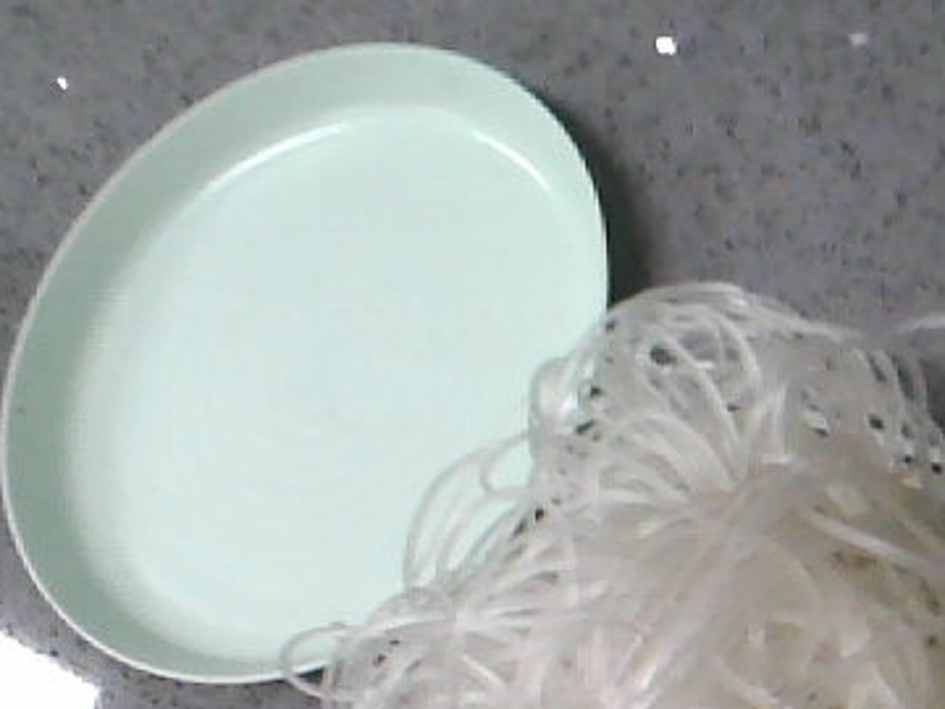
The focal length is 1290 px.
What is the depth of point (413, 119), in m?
0.364
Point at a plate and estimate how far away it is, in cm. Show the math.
Location: (305, 303)
Endpoints: (72, 623), (492, 68)
Size in the image = sqrt((492 - 72)^2 + (623 - 68)^2) = 696 px
True size ≈ 18.2 cm
Depth = focal length * true size / size in the image = 1290 * 18.2 / 696 = 33.7 cm
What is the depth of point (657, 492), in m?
0.199
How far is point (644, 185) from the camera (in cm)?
33.7
